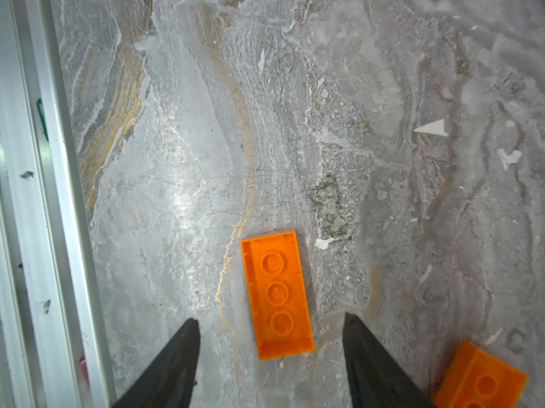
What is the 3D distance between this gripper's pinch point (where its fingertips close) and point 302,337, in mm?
48

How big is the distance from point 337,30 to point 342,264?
0.135 m

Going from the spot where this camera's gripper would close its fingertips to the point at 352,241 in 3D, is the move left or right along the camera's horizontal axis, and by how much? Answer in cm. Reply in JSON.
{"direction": "right", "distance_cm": 5.2}

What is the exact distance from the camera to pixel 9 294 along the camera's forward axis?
14.3cm

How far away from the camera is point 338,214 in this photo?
142mm

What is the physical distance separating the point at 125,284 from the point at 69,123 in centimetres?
10.2

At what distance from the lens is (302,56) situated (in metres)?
0.139

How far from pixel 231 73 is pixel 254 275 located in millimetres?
115

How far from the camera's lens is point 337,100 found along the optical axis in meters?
0.140

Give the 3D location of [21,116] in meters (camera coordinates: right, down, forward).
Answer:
(-0.160, -0.053, 0.141)

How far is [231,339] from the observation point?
14.3 cm

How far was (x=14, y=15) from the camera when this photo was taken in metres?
0.138

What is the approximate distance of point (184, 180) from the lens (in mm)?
141

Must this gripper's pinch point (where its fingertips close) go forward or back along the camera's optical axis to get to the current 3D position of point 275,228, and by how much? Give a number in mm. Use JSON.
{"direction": "forward", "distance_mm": 46}

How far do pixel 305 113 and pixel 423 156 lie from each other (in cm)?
7.7

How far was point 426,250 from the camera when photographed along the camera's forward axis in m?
0.142

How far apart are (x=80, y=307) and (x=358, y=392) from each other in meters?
0.163

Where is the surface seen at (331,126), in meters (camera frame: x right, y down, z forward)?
(0.036, -0.045, 0.140)

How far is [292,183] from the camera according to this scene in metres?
0.141

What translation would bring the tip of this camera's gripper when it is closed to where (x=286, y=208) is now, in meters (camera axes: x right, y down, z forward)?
(0.012, -0.046, 0.046)

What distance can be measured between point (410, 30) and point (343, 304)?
0.163 m

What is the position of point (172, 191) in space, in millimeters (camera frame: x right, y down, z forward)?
(-63, -7, 141)
